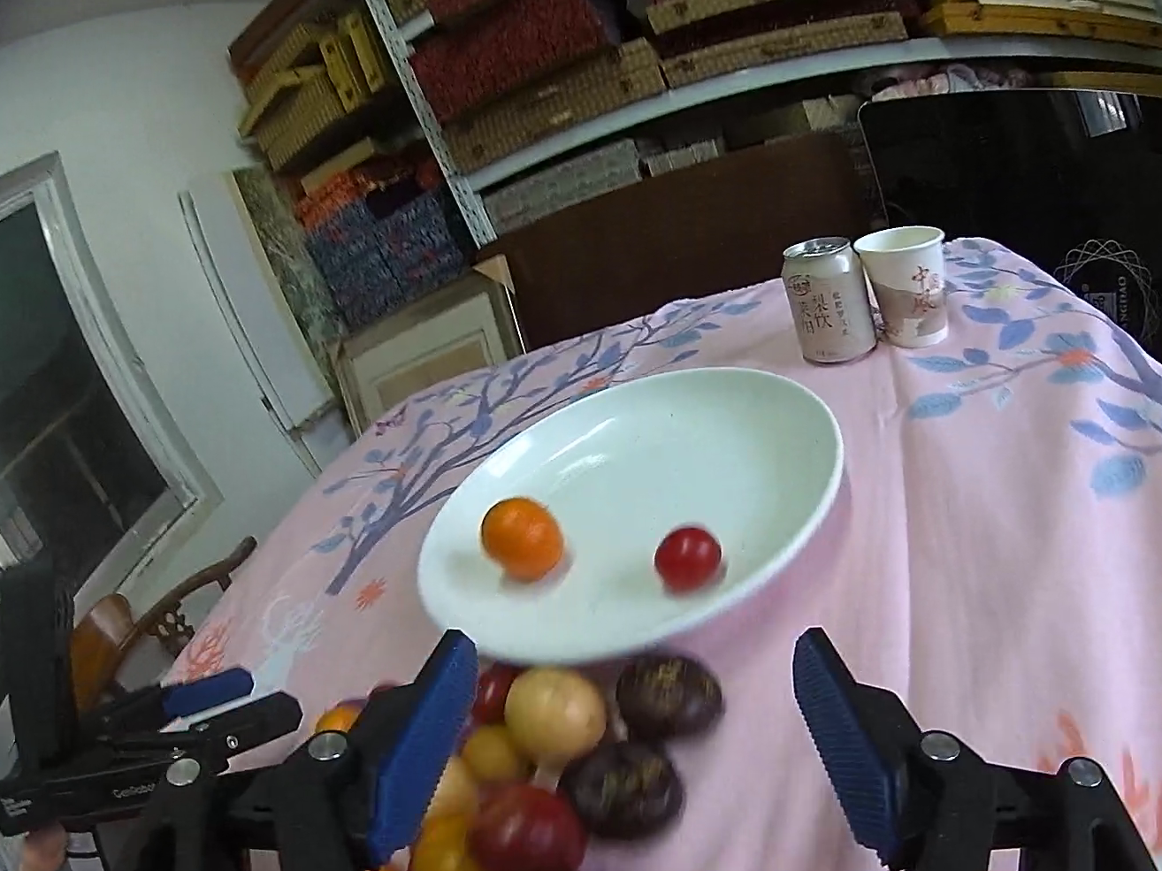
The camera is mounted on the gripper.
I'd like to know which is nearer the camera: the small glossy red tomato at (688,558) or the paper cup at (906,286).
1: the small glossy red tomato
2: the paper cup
1
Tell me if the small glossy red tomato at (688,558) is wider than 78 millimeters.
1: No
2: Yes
1
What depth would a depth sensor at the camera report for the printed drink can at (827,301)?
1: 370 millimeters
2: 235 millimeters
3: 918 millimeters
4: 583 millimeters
1
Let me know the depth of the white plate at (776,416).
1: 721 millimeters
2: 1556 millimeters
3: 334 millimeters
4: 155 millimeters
3
